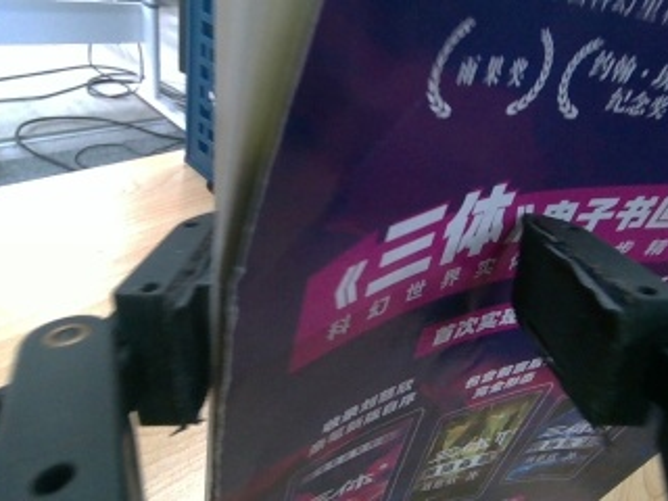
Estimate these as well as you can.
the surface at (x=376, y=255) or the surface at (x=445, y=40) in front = The surface at (x=445, y=40)
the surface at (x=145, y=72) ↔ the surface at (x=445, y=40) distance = 206.3 cm
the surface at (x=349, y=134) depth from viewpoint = 8.0 cm
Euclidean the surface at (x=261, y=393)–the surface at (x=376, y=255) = 4.2 cm
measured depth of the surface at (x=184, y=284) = 7.7 cm
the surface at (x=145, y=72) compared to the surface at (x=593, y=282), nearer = The surface at (x=593, y=282)
